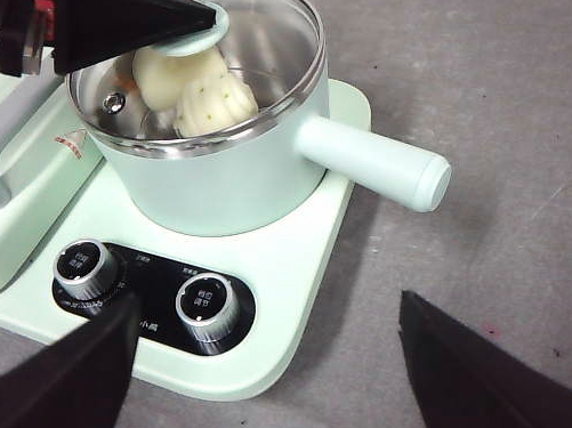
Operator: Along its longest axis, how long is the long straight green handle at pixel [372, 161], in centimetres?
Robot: 8.6
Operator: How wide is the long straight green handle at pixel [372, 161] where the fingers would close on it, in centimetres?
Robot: 3.0
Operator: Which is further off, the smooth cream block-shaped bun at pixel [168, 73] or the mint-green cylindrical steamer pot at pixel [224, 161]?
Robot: smooth cream block-shaped bun
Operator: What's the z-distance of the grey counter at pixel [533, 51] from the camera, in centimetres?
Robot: 48.4
